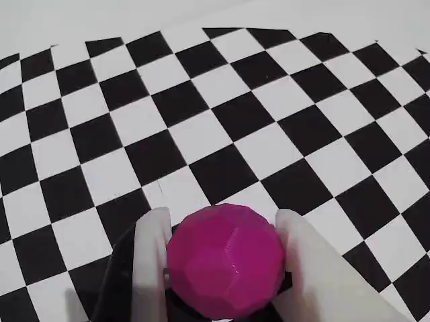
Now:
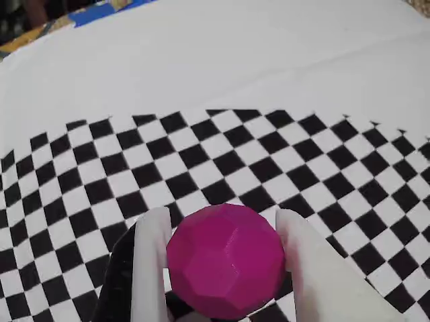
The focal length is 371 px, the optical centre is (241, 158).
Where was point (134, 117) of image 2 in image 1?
[87, 43]
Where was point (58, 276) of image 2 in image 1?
out of view
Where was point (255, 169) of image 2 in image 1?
[289, 128]
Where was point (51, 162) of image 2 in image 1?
out of view
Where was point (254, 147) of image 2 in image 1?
[285, 88]
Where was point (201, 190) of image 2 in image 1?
[190, 166]
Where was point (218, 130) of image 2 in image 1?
[221, 59]
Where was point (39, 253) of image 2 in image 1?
out of view
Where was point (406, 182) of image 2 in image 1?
out of view
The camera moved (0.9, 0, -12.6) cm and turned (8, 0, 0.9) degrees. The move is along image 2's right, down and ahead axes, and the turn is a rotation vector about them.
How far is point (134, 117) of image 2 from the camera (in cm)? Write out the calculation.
Match in image 1: (87, 43)
Lens distortion: too large to triangulate
Depth ≈ 30.8 cm
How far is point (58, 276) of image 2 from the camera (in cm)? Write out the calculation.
Match in image 1: out of view, so can't triangulate
Depth ≈ 21.3 cm
